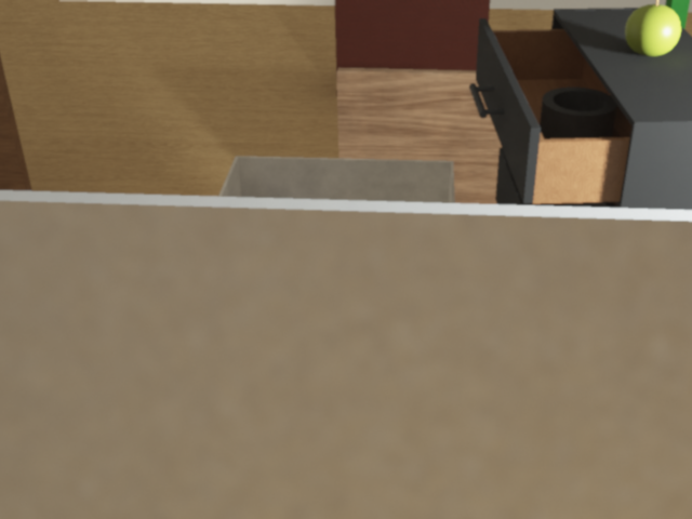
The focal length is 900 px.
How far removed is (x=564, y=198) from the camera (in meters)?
1.121

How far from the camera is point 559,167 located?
3.599 ft

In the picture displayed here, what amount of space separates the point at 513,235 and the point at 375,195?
0.865 metres

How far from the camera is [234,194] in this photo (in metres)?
1.632

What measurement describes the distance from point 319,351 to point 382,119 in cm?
197.4

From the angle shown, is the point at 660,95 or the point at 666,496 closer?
the point at 666,496

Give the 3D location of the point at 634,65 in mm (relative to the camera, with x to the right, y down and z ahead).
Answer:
(394, -266, 1213)

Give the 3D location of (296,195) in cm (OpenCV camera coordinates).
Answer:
(-9.2, -12.1, 168.9)

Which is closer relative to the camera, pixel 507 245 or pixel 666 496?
pixel 507 245

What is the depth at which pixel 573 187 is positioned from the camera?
1.113 metres

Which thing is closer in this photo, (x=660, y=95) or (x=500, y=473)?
(x=500, y=473)

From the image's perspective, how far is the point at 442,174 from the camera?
5.381 feet

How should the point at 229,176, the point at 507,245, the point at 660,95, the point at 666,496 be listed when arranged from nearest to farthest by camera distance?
the point at 507,245 < the point at 666,496 < the point at 660,95 < the point at 229,176

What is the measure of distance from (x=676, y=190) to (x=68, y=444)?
78.4 centimetres

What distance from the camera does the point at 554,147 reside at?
1083mm

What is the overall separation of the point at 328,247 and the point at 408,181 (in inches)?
32.60

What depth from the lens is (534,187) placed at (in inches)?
43.68

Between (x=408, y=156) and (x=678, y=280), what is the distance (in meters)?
2.072

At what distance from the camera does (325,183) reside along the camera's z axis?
5.480ft

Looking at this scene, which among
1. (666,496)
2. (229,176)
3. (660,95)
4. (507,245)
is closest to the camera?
(507,245)

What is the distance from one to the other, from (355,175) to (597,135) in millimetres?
531

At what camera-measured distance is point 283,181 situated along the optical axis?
5.497 feet

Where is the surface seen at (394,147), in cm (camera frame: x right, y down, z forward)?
(15.3, -35.7, 285.9)
